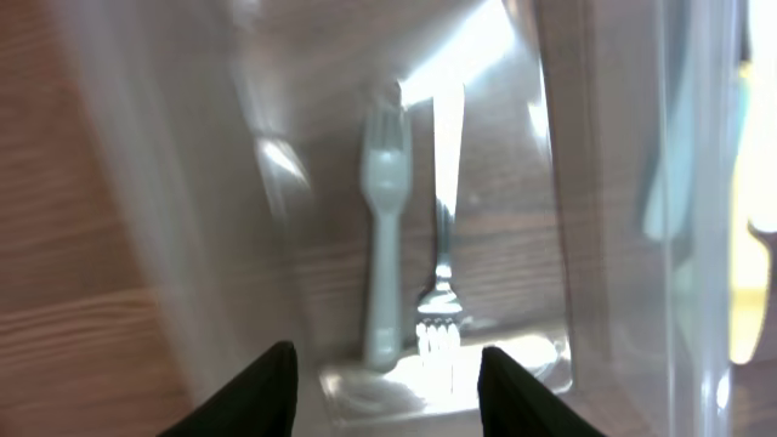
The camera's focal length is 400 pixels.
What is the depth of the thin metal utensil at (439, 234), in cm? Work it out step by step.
Actual span ≈ 16.2 cm
Opposite edges: (439, 356), (440, 92)
Span in the image = √((440 - 439)² + (356 - 92)²) = 264 px
Depth = focal length · actual span / span in the image = 400 · 16.2 / 264 = 24.5 cm
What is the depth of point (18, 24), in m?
0.21
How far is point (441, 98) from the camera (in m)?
0.22
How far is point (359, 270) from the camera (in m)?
0.24
